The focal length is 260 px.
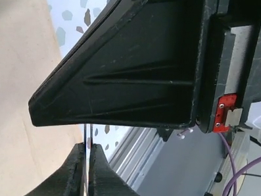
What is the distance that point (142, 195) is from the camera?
1.703 feet

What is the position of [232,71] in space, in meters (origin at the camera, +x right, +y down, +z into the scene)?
(0.041, -0.011, 0.108)

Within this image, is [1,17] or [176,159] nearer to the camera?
[1,17]

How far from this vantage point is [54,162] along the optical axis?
0.304m

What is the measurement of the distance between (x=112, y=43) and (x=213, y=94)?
4.9 cm

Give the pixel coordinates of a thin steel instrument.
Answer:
[86, 133]

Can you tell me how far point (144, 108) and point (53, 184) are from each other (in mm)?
65

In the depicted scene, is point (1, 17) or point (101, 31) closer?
point (101, 31)

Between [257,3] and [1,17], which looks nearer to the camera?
[257,3]

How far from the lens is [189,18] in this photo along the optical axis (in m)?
0.112

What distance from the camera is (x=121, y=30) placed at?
113 mm

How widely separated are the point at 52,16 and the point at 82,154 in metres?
0.202

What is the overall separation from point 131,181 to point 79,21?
302mm

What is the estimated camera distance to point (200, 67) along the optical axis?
11.4cm

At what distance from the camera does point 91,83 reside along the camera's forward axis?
12.3cm

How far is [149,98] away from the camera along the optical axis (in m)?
0.133

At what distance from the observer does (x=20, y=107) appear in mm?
251

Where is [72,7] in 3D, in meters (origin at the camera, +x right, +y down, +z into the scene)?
(-0.067, -0.105, 0.293)
